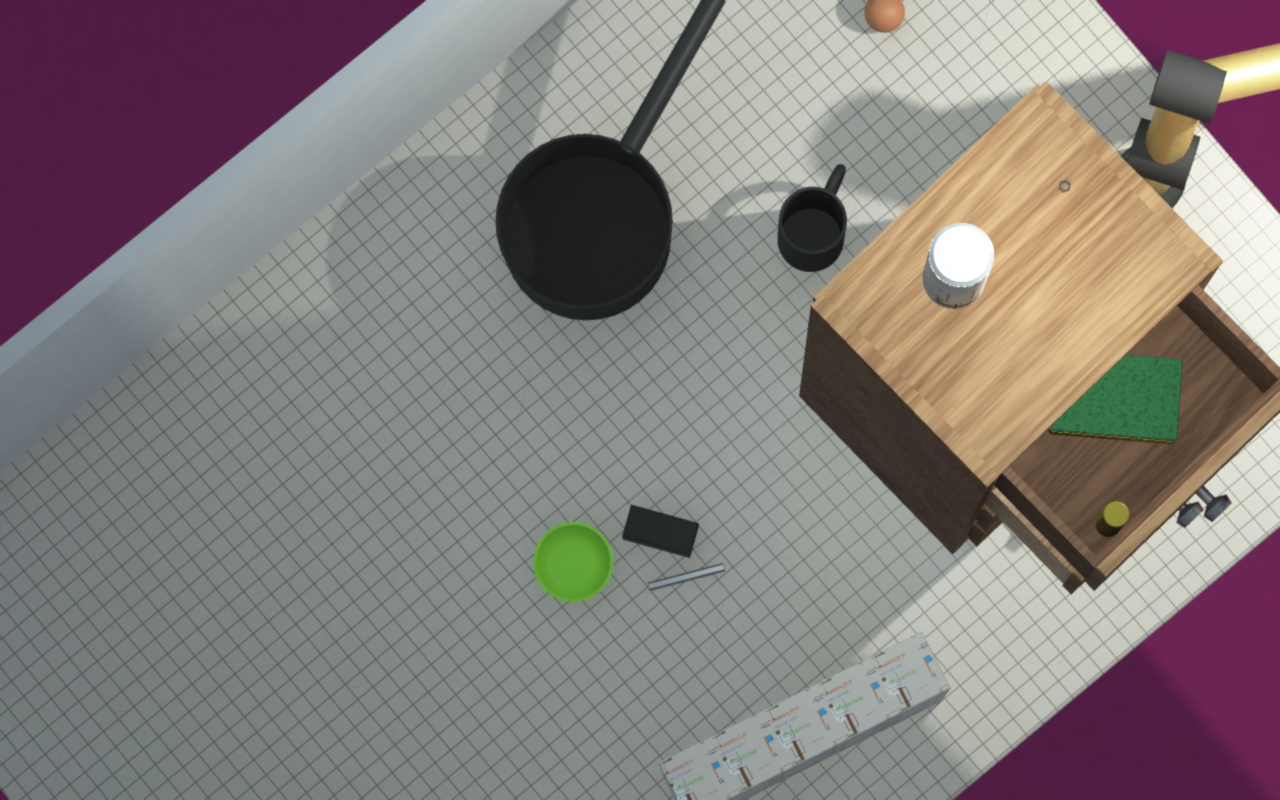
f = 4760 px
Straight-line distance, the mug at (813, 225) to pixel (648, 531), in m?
0.34
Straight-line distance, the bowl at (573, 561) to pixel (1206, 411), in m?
0.73
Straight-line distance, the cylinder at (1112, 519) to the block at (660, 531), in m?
0.65
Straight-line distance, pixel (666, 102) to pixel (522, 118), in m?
0.17
